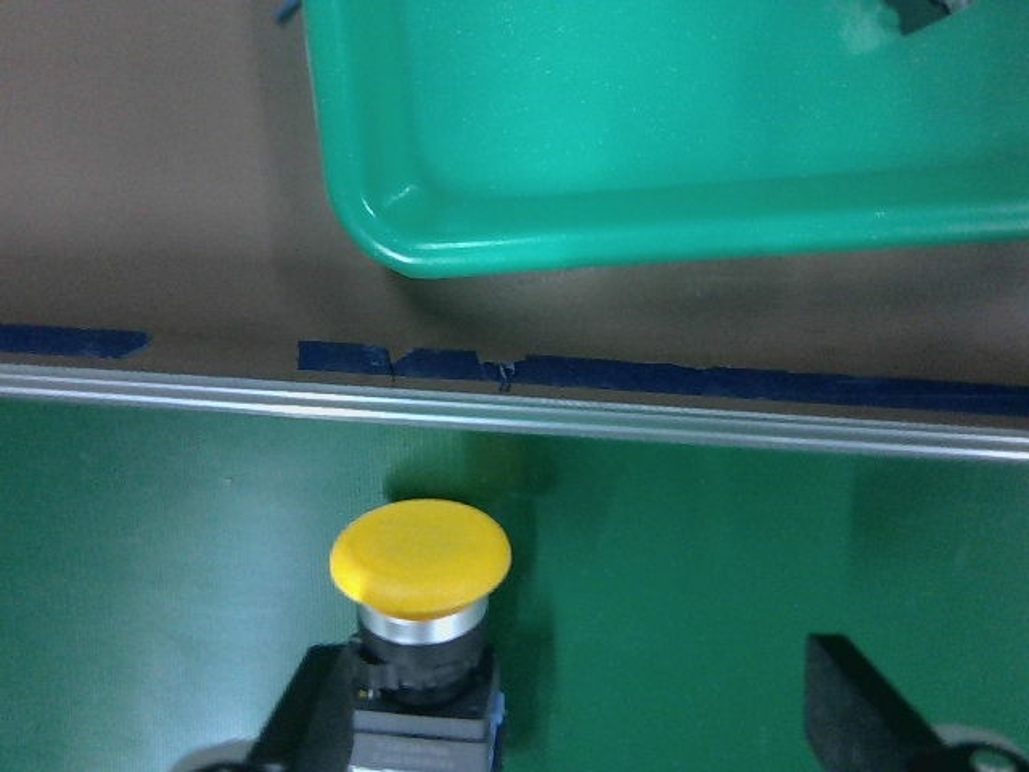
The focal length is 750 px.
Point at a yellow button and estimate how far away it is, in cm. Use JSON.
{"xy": [420, 558], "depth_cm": 16.6}
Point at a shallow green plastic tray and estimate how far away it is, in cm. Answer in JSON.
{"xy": [516, 135], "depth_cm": 22.4}
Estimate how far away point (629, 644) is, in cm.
18.8
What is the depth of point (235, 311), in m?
0.245
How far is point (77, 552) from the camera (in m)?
0.193
